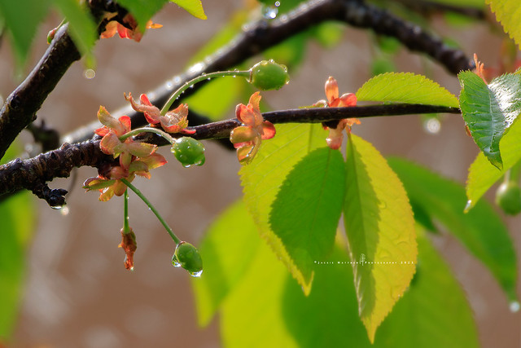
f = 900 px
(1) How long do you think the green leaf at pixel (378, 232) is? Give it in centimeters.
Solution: 5.4
